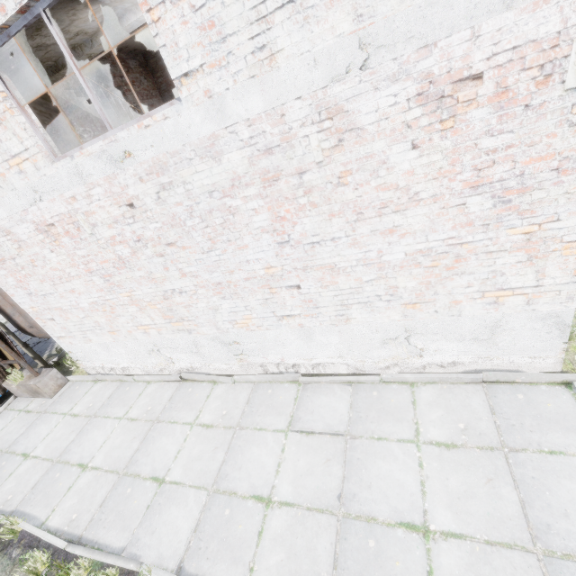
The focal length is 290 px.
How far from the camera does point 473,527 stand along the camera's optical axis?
3.15 metres

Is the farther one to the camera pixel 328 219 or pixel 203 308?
pixel 203 308

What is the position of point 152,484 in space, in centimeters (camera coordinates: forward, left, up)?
(482, 227, -329)

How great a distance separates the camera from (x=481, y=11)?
2.36 meters

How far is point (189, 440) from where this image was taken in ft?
17.4

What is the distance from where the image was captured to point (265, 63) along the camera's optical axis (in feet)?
9.62

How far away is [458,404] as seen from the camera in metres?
4.27

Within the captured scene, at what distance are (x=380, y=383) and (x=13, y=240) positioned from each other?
7441mm

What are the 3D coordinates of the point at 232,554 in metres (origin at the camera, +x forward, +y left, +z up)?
(3.66, 0.70, -3.39)

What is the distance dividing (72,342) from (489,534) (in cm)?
894

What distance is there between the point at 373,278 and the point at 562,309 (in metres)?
2.32

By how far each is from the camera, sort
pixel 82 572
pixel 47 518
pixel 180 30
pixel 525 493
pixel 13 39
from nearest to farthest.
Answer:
pixel 180 30 < pixel 525 493 < pixel 13 39 < pixel 82 572 < pixel 47 518

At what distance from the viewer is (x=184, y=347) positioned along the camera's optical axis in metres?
6.27

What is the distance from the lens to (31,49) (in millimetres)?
4344

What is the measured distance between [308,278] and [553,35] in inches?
131

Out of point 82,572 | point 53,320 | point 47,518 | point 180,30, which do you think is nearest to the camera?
point 180,30

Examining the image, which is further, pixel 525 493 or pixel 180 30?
pixel 525 493

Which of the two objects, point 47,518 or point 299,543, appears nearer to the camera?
point 299,543

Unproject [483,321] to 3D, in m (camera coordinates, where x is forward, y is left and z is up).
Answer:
(4.02, -2.73, -0.47)

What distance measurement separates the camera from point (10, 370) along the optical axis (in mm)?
7832

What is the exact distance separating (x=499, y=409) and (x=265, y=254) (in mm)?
3976

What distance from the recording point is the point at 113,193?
4363 mm

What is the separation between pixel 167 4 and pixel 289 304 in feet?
12.5
